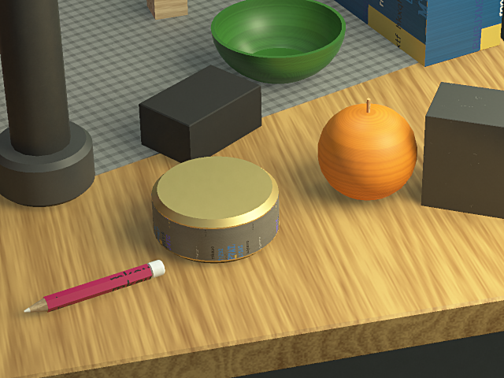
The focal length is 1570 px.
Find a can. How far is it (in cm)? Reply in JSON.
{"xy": [215, 209], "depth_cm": 102.1}
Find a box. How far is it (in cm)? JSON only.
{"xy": [200, 114], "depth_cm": 112.1}
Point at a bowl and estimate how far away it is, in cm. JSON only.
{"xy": [278, 38], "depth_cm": 127.4}
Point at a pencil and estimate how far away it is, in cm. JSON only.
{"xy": [98, 287], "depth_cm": 99.8}
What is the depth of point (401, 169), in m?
1.06
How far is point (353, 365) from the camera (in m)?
2.02
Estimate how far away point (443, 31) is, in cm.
124.1
